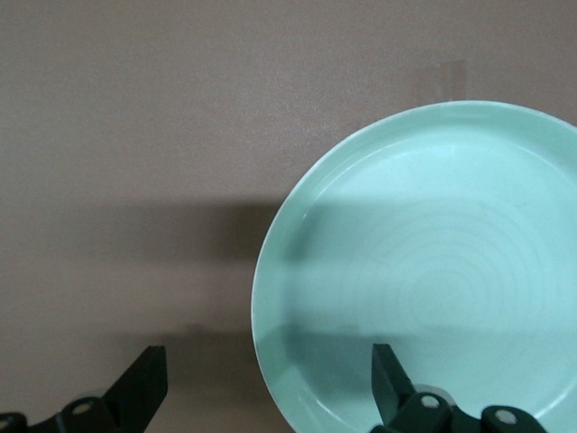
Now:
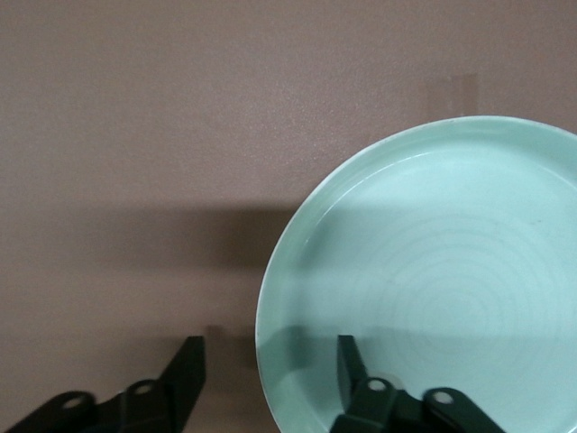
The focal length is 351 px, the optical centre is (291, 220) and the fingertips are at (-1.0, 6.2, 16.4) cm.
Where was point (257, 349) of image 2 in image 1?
[255, 342]
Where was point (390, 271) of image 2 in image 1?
[380, 258]
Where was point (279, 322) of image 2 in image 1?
[274, 315]
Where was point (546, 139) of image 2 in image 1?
[531, 123]
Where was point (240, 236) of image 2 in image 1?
[236, 223]
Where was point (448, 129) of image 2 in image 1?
[436, 114]
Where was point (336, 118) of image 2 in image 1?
[329, 104]
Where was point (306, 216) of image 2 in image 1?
[299, 201]
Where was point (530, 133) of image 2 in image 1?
[515, 117]
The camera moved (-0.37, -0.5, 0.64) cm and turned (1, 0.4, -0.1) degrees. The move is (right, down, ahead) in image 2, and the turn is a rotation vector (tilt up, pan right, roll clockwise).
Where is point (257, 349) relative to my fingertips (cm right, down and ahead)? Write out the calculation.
Match in image 1: (255, 342)
Lens distortion: small
With the camera's turn undone = (255, 342) rotated by (-1, -0.4, 0.1) degrees = (252, 349)
Parallax in x = 252 - 257 = -5 px, too small to triangulate
Depth by eye ≈ 15.2 cm
Right of the camera = (x - centre x) × depth / focal length = (257 - 291) × 15.2 / 351 = -1.5 cm
Down from the camera = (y - centre y) × depth / focal length = (349 - 220) × 15.2 / 351 = 5.6 cm
Offset = (right, down, depth) - fingertips = (-1.5, 5.6, 15.2) - (-1.0, 6.2, 16.4) = (-0.5, -0.6, -1.2) cm
Is that point where the fingertips would close? yes
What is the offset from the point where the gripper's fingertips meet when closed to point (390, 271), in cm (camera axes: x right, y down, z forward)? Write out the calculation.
Match in image 1: (380, 258)
Lens distortion: small
With the camera's turn undone = (380, 258) rotated by (-1, -0.4, 0.1) degrees = (378, 264)
Parallax in x = 378 - 390 = -12 px
Pixels from centre = 378 - 291 = 87 px
Depth = (focal length × move right - pixels from centre × move ahead) / parallax = (351 × (-0.37) - 87 × 0.64) / (-12) = (-129.87 - 55.68) / (-12) = -185.55 / (-12) = 15.5 cm
Right of the camera = (x - centre x) × depth / focal length = (390 - 291) × 15.5 / 351 = 4.4 cm
Down from the camera = (y - centre y) × depth / focal length = (271 - 220) × 15.5 / 351 = 2.3 cm
Offset = (right, down, depth) - fingertips = (4.4, 2.3, 15.5) - (-1.0, 6.2, 16.4) = (5.4, -3.9, -0.9) cm
Is that point where the fingertips would close? no
